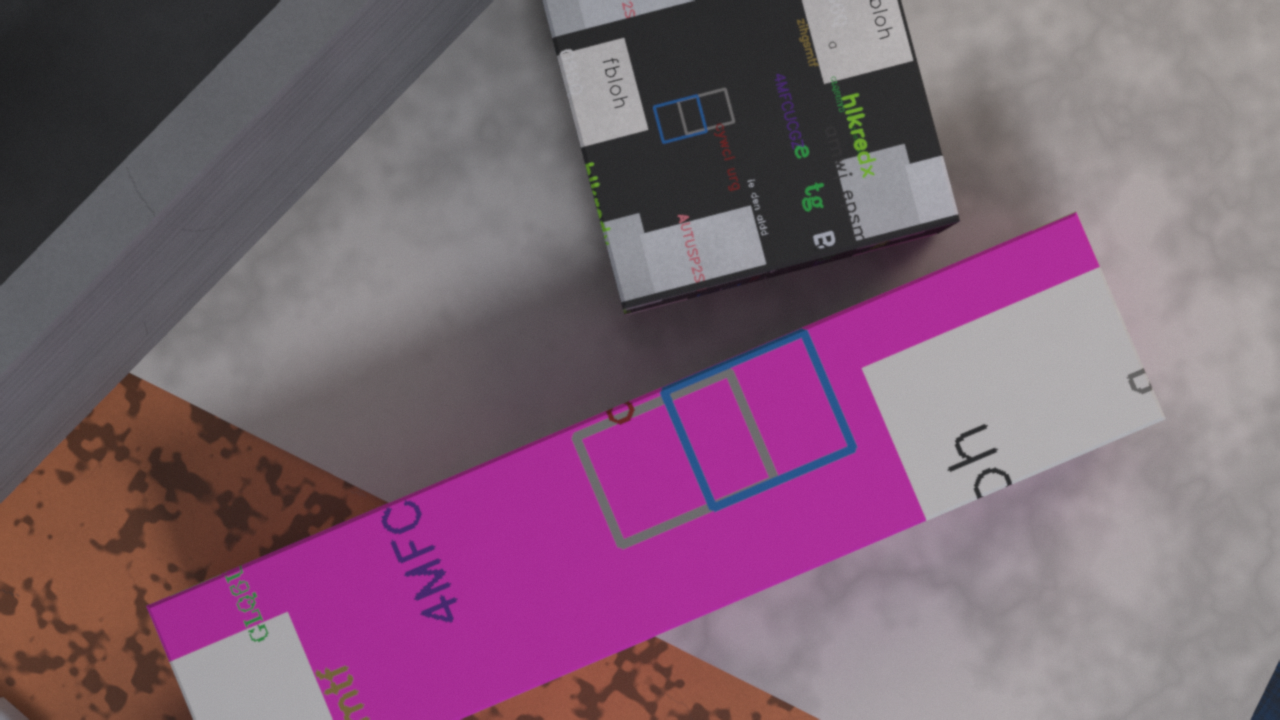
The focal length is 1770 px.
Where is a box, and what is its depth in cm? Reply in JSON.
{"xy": [676, 499], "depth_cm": 36.0}
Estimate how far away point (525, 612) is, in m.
0.36
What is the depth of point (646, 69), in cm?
37.0
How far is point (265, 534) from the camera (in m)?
0.40
